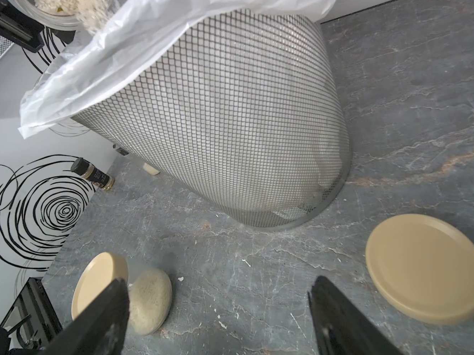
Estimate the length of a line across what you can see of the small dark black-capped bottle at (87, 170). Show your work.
True span ≈ 11.4 cm
Edge pixels: (73, 162), (112, 185)
Apparent span = √((112 - 73)² + (185 - 162)²) = 45 px
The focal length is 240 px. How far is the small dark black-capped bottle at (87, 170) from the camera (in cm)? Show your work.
Distance = focal length · true span / apparent span = 240 · 11.4 / 45 = 60.8 cm
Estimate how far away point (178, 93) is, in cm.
15.1
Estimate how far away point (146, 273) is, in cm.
34.5
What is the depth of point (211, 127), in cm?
17.7
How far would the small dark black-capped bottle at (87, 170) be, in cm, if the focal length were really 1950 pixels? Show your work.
Distance = focal length · true span / apparent span = 1950 · 11.4 / 45 = 494.0 cm
